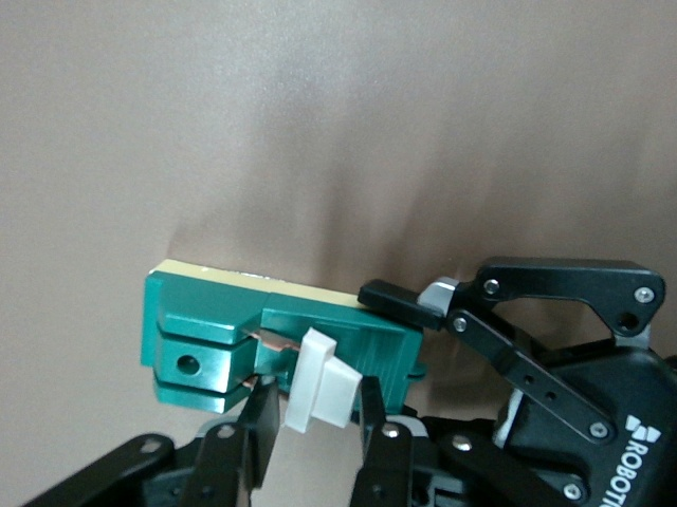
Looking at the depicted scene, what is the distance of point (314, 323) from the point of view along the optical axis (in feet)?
0.545

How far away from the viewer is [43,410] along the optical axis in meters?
0.214

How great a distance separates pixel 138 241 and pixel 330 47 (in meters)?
0.121

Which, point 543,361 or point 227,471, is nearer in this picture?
point 227,471

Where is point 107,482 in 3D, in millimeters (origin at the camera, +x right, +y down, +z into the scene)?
(-55, 54, 96)

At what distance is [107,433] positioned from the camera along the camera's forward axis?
218 mm

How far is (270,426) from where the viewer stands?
0.496 feet

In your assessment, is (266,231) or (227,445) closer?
(227,445)

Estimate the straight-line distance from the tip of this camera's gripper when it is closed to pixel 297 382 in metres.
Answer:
0.012

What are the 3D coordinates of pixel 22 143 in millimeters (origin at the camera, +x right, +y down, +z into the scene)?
(-139, -49, 176)

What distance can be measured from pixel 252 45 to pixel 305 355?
4.97 inches

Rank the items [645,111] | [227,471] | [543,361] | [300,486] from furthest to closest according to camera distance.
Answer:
1. [300,486]
2. [645,111]
3. [543,361]
4. [227,471]

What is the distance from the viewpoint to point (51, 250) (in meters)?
0.190

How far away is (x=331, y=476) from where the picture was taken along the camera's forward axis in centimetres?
22.6

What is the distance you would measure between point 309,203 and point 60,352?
0.148 meters

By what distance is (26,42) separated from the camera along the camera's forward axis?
0.165 metres

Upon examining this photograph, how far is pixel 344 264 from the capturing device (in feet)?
0.628

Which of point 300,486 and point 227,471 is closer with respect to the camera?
point 227,471

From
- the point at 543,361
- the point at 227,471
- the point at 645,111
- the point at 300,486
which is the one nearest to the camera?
the point at 227,471

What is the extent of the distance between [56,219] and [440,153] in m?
0.176

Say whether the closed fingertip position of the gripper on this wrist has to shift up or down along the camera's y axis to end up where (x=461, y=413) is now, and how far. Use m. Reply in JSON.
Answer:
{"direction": "down", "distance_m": 0.023}

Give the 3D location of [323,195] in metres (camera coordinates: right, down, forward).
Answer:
(-0.008, -0.026, 0.183)

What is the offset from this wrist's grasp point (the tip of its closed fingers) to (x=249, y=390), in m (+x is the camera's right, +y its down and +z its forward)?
(-0.028, -0.003, 0.007)

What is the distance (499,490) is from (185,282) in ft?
0.446

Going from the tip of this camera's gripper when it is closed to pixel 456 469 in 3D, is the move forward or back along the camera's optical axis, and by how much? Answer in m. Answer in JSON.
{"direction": "back", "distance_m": 0.062}

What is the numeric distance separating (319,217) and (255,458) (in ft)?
0.331

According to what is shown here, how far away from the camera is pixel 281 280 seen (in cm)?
19.4
